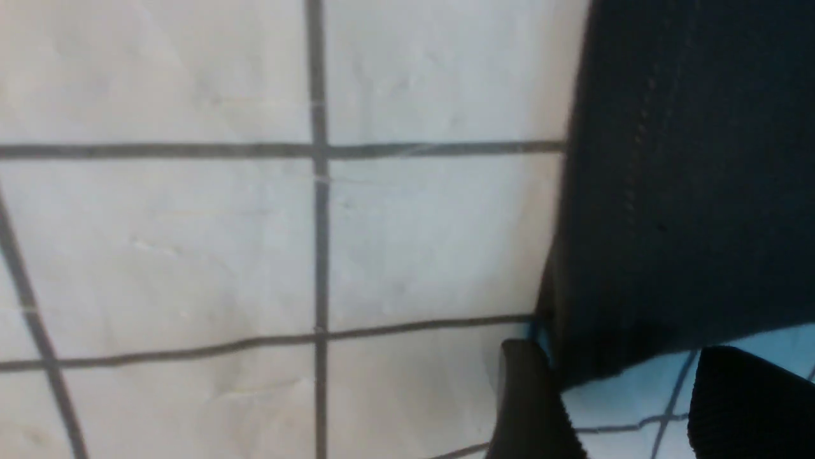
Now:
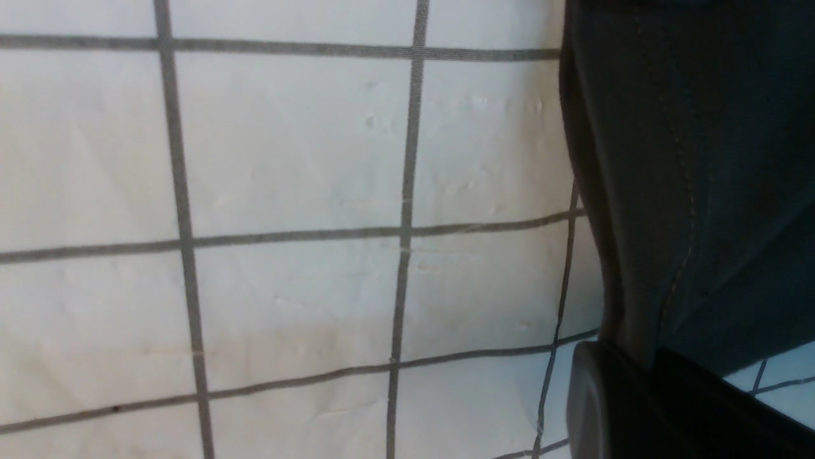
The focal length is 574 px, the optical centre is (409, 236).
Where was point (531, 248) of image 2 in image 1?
[510, 184]
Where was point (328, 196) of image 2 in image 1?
[194, 93]
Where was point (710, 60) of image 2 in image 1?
out of view
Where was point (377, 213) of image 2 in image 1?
[273, 121]
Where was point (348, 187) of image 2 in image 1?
[224, 82]
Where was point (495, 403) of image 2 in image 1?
[462, 386]
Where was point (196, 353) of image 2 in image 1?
[28, 309]
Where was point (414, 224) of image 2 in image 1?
[331, 141]
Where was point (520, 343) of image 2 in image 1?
[495, 312]
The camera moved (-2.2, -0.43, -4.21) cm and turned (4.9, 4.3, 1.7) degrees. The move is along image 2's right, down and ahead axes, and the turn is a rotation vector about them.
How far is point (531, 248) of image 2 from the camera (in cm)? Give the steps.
Match in image 1: (510, 184)
Lens distortion: small
Without the rotation = (510, 184) rotated by (-4.9, -4.3, -1.7) degrees = (465, 231)
Disparity in x = 465 − 531 = -66 px
Pixels from centre = 465 − 409 = 56 px
Depth = (focal length × move right − pixels from centre × move ahead) / disparity = (574 × (-2.2) − 56 × (-4.21)) / (-66) = (-1262.8 − (-235.76)) / (-66) = -1027.04 / (-66) = 15.6 cm
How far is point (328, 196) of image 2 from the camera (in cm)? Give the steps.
Match in image 1: (194, 93)
Lens distortion: small
Without the rotation = (194, 93) rotated by (-4.9, -4.3, -1.7) degrees = (144, 148)
Disparity in x = 144 − 328 = -184 px
Pixels from centre = 144 − 409 = -265 px
Depth = (focal length × move right − pixels from centre × move ahead) / disparity = (574 × (-2.2) − (-265) × (-4.21)) / (-184) = (-1262.8 − 1115.65) / (-184) = -2378.45 / (-184) = 12.9 cm
